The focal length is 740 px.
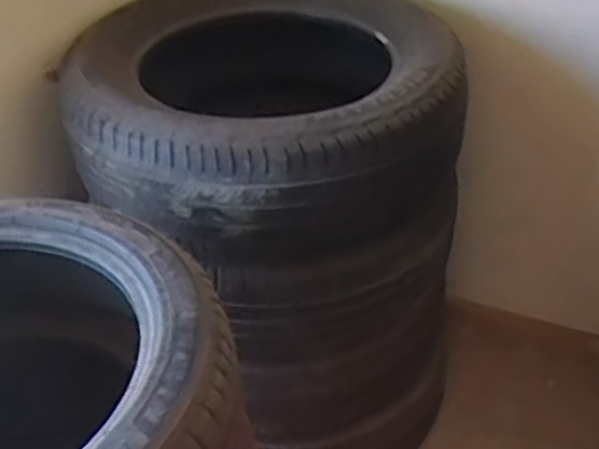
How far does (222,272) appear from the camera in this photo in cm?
121.4

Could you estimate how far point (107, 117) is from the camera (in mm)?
1158

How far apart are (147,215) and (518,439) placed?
42.98 inches

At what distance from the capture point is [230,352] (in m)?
0.82

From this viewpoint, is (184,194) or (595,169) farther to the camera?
(595,169)

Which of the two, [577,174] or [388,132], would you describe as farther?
[577,174]

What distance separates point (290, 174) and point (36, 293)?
1.335ft

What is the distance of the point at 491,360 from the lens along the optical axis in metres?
1.85

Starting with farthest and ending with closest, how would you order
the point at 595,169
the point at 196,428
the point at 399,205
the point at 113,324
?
the point at 595,169 > the point at 399,205 > the point at 113,324 > the point at 196,428

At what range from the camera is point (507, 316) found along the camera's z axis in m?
1.89

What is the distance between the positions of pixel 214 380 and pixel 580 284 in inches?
49.46

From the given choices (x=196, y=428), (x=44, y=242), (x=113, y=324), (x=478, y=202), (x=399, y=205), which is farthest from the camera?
(x=478, y=202)

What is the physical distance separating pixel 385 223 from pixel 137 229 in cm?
42.9

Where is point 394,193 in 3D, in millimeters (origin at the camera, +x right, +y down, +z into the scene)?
(153, -50, 1179)

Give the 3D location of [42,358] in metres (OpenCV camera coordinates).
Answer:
(-0.380, 0.198, 1.105)

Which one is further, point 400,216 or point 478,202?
point 478,202

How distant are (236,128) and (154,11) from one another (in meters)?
0.51

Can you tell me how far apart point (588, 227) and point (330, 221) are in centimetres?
80.1

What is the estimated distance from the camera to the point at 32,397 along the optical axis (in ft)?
3.64

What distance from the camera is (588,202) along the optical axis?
1.63 meters

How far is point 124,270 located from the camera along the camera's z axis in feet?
2.99

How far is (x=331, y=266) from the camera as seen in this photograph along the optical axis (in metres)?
1.23

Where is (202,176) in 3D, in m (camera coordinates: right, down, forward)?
(-0.142, -0.070, 1.089)
